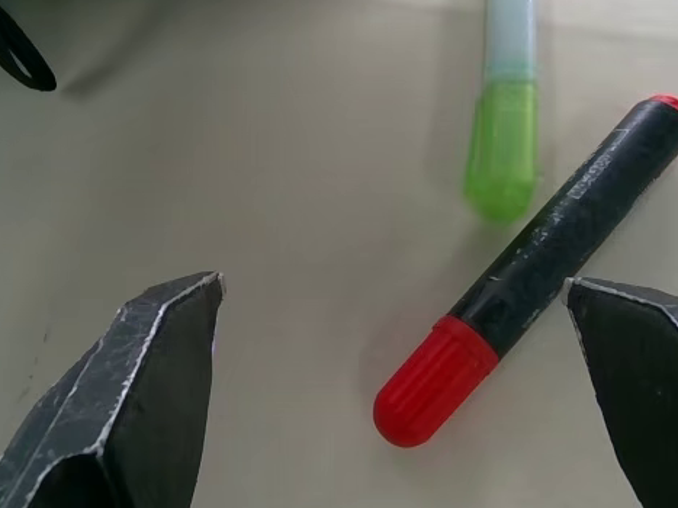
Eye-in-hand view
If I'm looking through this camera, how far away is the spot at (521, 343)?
0.156 metres
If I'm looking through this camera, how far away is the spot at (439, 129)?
0.182 metres
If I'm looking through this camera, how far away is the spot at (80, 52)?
0.211 metres
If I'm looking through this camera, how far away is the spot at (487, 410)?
0.150 metres
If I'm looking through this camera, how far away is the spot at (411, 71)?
0.191 metres
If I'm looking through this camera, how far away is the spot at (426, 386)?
0.144 metres
